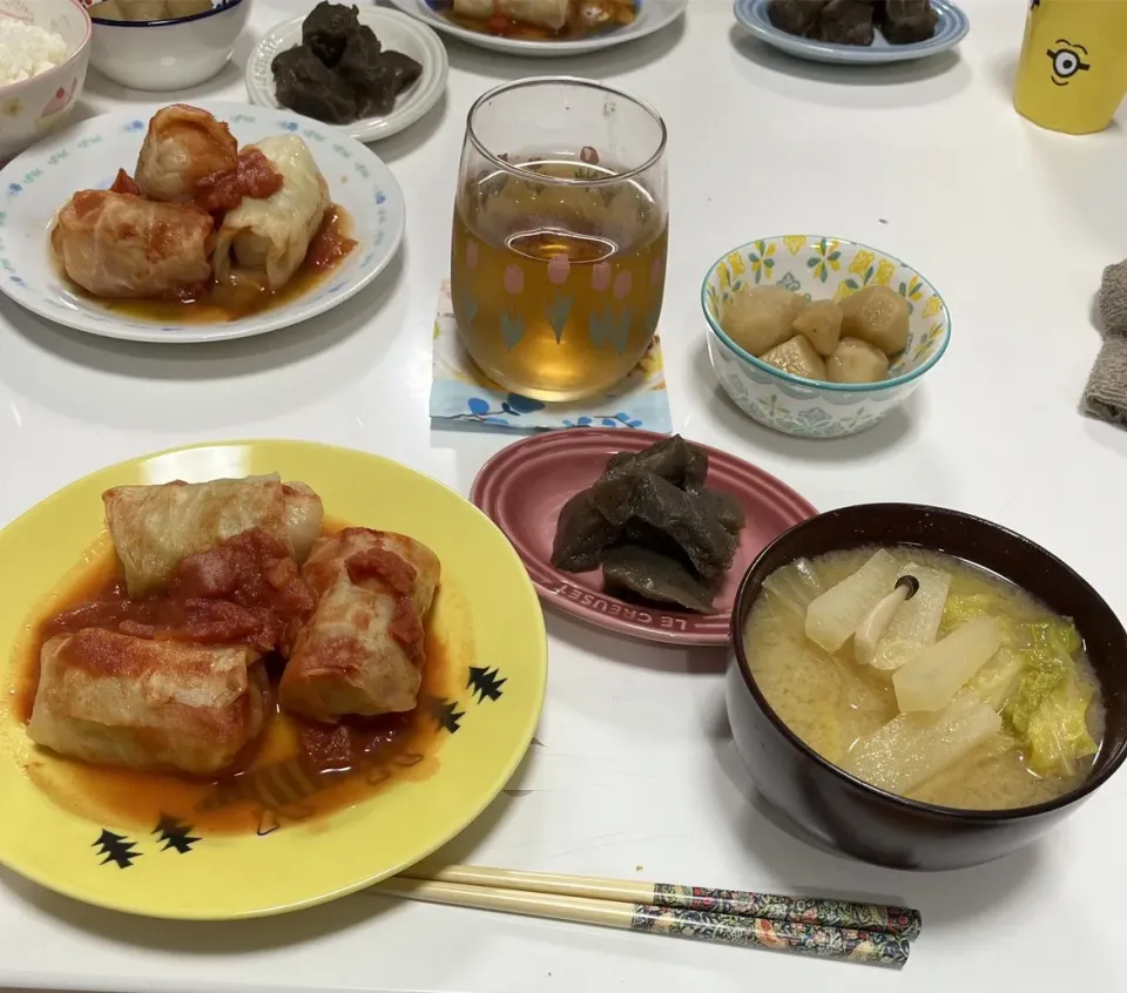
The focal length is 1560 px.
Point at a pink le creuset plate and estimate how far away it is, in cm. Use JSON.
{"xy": [573, 470], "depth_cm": 57.7}
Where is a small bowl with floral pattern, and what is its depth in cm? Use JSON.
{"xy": [816, 284], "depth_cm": 64.8}
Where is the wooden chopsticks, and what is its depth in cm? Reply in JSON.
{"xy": [675, 912], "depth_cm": 45.6}
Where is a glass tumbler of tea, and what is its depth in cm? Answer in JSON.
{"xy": [560, 236], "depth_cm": 57.6}
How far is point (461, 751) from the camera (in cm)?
46.6
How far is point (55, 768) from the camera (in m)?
0.46
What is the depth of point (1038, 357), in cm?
67.0
